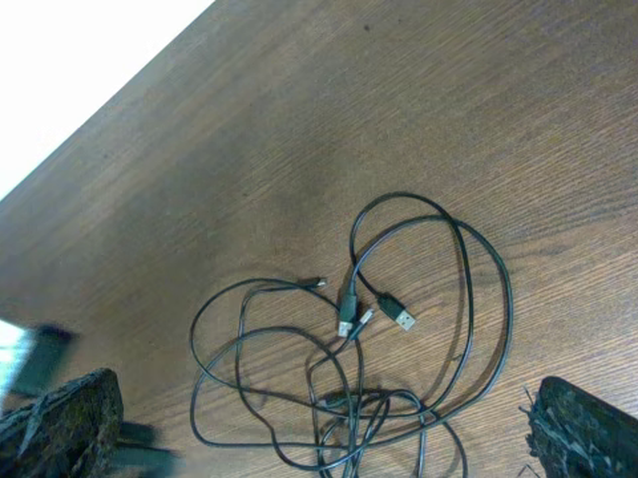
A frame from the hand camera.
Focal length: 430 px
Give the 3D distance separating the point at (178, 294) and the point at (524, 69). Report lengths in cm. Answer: about 40.0 cm
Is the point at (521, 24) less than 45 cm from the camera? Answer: yes
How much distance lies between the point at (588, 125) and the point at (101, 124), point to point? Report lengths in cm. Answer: about 55.8 cm
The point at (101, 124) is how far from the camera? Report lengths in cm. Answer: about 57.6 cm
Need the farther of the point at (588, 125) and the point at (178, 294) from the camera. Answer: the point at (178, 294)
